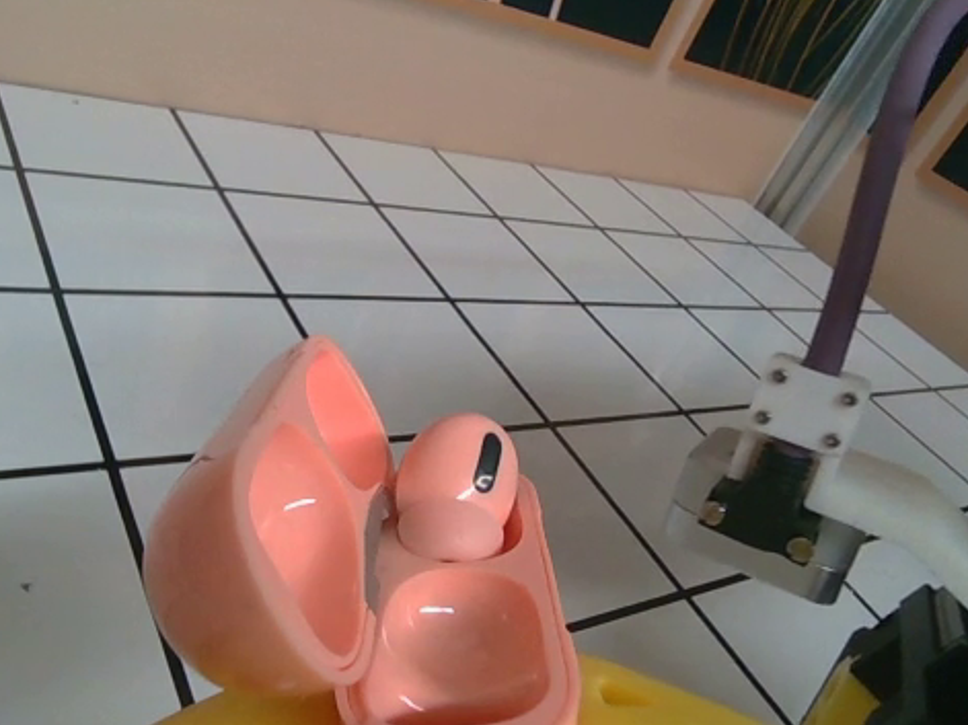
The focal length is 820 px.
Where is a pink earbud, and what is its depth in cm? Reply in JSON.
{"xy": [459, 477], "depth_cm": 9.6}
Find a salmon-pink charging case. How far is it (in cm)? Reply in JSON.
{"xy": [453, 682], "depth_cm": 7.4}
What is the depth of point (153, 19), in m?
0.466
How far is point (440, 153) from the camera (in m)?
0.616
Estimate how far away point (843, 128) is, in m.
0.802
